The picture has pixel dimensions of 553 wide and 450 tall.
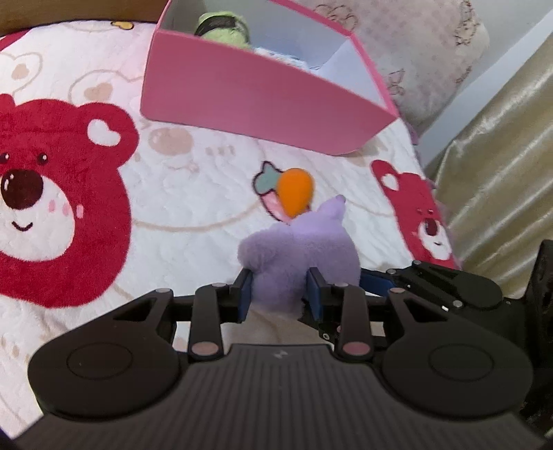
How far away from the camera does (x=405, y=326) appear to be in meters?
0.066

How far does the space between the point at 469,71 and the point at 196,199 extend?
0.725 metres

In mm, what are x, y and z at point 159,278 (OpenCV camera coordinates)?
(-95, 51, 185)

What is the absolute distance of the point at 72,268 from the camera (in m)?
0.148

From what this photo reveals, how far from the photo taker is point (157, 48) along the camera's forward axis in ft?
0.507

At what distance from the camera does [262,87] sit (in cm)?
21.8

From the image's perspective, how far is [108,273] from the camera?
0.165m

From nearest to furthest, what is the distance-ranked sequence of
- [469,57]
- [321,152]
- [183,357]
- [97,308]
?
[183,357], [97,308], [321,152], [469,57]

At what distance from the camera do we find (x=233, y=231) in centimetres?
23.6

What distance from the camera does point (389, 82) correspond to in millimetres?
477

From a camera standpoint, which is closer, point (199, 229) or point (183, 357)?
point (183, 357)

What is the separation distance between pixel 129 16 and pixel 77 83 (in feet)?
0.500

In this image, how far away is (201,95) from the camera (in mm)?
216

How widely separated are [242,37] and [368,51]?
30.2cm

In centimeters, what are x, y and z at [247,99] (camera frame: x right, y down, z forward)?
(-3.1, -11.0, 23.1)

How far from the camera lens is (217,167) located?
25.5cm

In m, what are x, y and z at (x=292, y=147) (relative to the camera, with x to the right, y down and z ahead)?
(0.017, -0.083, 0.317)

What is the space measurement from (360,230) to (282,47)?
317mm

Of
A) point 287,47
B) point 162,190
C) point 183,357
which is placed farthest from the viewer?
point 287,47

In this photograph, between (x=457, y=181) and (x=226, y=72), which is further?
(x=457, y=181)

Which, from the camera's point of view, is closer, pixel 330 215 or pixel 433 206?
pixel 330 215

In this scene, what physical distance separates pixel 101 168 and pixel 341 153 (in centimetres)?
29.5

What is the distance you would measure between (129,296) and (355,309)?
0.547ft
